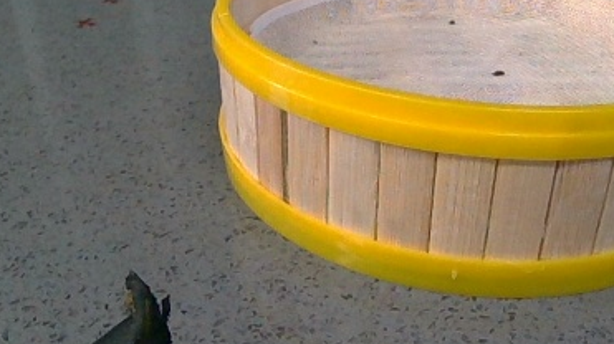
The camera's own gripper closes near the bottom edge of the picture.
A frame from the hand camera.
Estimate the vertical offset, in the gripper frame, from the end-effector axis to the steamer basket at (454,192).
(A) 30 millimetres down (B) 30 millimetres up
A
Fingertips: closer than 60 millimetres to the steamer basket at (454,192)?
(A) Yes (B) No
B
